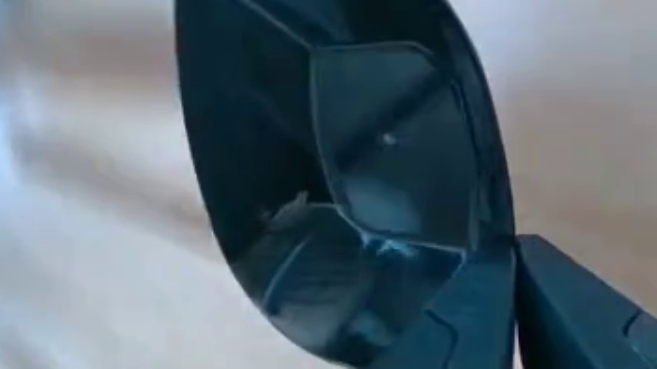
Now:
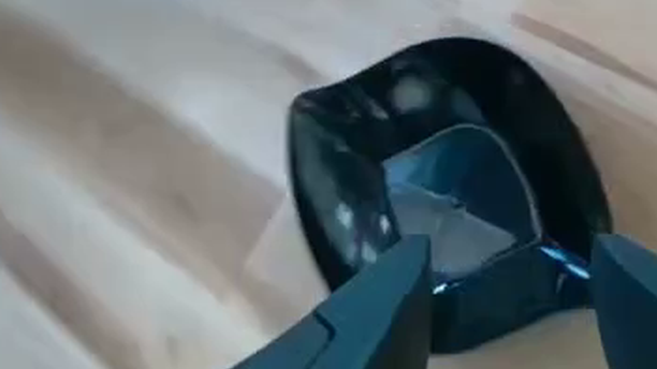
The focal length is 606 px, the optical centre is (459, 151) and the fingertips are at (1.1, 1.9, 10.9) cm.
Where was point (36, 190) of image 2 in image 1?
[161, 151]
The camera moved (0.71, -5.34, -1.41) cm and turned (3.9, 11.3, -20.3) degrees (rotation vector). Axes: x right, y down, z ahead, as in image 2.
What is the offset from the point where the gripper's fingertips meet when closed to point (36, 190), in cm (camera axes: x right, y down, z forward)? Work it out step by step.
In image 1: (161, 151)
Lens distortion: small
With the camera's turn undone = (161, 151) rotated by (-3.9, -11.3, 20.3) degrees = (13, 55)
Shift in y = 55 − 190 = -135 px
Pixels from centre = 55 − 151 = -96 px
Depth = (focal length × move down − pixels from centre × move ahead) ÷ shift = (606 × (-5.34) − (-96) × (-1.41)) ÷ (-135) = (-3236.04 − 135.36) ÷ (-135) = -3371.4 ÷ (-135) = 25.0 cm
Right of the camera ≈ -17.7 cm
Down from the camera ≈ 1.6 cm
From the fingertips = (right, down, depth) − fingertips = (-17.7, 1.6, 25.0) − (1.1, 1.9, 10.9) = (-18.8, -0.3, 14.1) cm
Is that point where the fingertips would close? no
